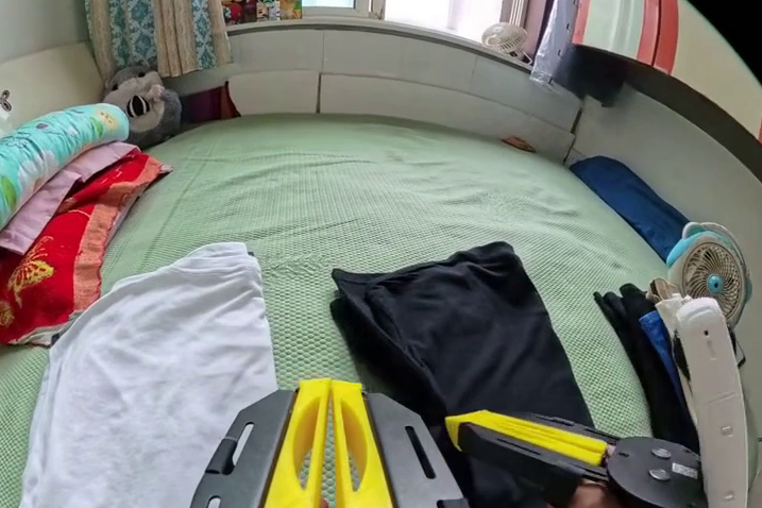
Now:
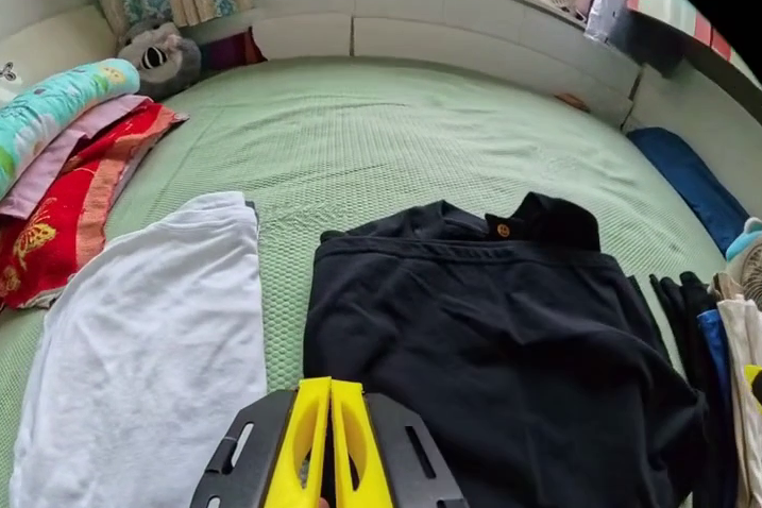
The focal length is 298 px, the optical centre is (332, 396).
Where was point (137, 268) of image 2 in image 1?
[150, 307]
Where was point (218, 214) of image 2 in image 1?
[227, 261]
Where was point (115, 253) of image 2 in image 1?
[125, 292]
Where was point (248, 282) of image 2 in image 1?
[258, 321]
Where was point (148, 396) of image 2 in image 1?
[171, 422]
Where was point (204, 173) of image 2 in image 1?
[195, 225]
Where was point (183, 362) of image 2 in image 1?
[204, 391]
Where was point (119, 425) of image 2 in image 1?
[141, 451]
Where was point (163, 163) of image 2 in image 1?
[152, 212]
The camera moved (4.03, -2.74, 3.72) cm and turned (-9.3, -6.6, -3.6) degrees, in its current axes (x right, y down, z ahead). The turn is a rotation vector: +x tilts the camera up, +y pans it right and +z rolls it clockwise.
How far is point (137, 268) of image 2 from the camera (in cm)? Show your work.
Same point in image 1: (150, 307)
Lens distortion: too large to triangulate
Depth ≈ 25.8 cm
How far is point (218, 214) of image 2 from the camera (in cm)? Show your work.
Same point in image 1: (227, 261)
Lens distortion: too large to triangulate
Depth ≈ 26.0 cm
